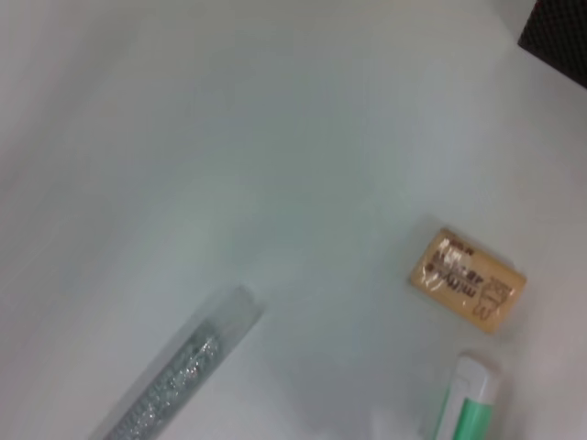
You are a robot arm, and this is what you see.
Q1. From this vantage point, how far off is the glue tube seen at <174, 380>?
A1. 20.3cm from the camera.

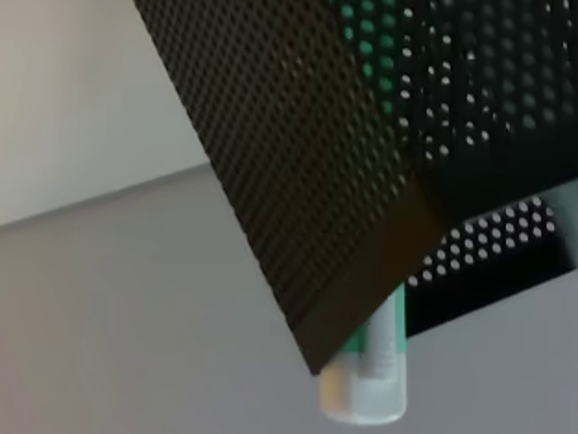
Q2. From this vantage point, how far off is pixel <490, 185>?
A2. 14.7cm from the camera.

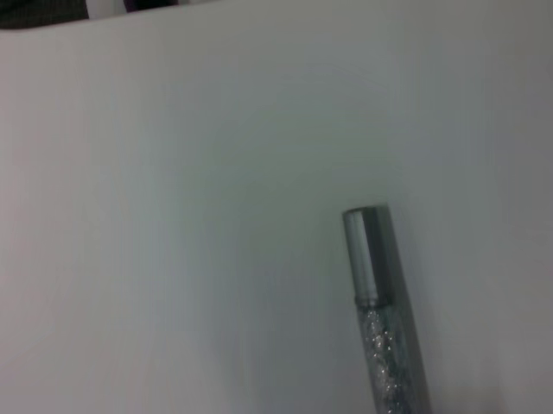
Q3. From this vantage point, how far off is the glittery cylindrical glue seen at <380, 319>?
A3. 17.4cm from the camera.

